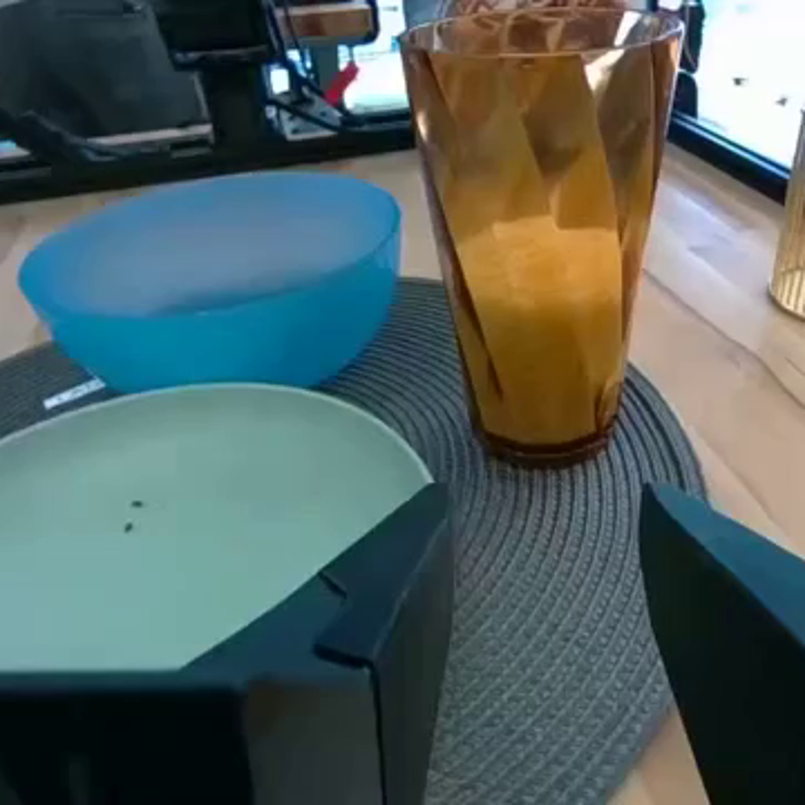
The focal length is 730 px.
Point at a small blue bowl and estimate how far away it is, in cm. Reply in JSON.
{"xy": [218, 282], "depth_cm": 42.7}
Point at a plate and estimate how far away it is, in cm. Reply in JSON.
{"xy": [88, 551], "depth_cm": 26.5}
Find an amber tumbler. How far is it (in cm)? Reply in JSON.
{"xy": [540, 81], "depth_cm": 20.4}
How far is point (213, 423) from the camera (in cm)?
29.9
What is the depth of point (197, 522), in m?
0.275
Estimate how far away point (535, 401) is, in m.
0.280
